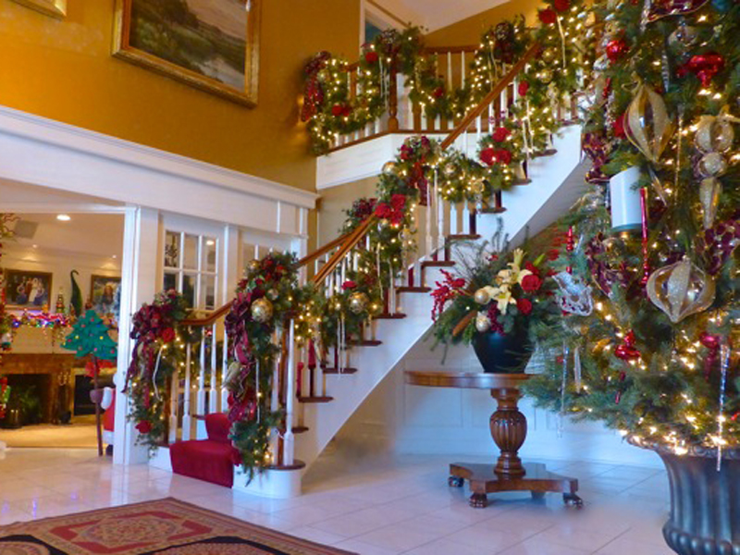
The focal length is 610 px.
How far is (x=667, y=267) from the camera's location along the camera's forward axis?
168cm

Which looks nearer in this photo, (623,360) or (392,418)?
(623,360)

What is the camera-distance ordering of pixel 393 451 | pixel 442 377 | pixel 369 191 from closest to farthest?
pixel 442 377 → pixel 393 451 → pixel 369 191

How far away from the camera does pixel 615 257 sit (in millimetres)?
1905

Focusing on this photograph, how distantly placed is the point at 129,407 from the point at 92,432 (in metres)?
2.51

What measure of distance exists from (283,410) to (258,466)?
14.0 inches

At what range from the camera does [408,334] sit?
414 cm

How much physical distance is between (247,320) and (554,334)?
2043 millimetres

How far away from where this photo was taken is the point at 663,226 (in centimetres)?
179

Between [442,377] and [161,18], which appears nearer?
[442,377]

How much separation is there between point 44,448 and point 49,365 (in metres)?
2.71

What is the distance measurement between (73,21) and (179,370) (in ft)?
9.44

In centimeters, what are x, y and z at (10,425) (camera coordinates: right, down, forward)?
(-415, 171, 705)

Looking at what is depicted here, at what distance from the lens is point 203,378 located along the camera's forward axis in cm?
467

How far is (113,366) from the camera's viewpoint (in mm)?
8352

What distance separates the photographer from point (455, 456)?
207 inches

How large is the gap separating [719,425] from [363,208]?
4.63 metres

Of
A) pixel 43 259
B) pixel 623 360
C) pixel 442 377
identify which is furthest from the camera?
pixel 43 259

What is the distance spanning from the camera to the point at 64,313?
28.4 ft

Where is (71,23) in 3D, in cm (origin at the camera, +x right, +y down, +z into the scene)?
(-235, -200, 481)

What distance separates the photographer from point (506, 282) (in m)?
3.60

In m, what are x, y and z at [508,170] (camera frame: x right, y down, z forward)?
(1.00, -0.77, 4.40)

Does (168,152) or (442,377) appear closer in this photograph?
(442,377)
